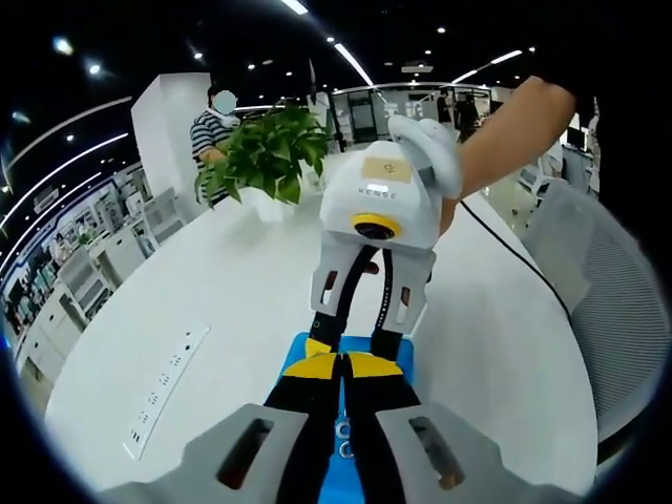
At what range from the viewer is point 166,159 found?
6.675 feet

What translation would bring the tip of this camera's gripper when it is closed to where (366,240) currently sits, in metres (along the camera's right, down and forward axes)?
(0.015, -0.067, 0.040)

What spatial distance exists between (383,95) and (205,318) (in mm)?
6273

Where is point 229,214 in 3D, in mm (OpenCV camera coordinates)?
(-454, -155, 817)

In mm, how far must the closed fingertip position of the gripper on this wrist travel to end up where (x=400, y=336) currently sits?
53

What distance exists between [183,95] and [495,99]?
6.509m

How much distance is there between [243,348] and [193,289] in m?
0.244

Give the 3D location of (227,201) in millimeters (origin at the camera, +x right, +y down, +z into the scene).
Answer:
(-596, -272, 1039)

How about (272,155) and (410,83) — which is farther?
(410,83)

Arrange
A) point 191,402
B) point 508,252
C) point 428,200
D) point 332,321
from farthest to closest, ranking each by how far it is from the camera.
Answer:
point 508,252
point 191,402
point 332,321
point 428,200

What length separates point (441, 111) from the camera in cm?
420.5

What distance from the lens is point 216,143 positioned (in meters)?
1.087

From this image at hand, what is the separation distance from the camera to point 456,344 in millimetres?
226

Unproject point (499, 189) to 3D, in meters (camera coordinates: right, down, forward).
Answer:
(2.305, -0.918, 2.531)

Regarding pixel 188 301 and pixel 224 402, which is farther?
pixel 188 301

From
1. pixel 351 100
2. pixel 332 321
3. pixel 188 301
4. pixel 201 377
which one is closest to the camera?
pixel 332 321

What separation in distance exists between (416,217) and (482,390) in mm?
211

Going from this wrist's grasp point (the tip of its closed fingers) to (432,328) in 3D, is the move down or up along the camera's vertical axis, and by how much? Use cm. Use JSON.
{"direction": "down", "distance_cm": 3.9}

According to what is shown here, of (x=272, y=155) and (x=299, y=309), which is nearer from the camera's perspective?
(x=299, y=309)

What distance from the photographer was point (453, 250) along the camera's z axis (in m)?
0.381

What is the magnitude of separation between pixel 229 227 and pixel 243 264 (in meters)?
0.294

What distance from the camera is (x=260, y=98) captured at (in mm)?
3944

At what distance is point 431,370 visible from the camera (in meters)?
0.209

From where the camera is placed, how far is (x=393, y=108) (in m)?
4.897

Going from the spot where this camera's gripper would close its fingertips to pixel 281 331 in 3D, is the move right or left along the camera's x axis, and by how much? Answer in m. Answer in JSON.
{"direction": "left", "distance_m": 0.087}

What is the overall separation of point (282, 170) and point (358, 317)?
0.399 metres

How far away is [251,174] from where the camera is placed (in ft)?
1.583
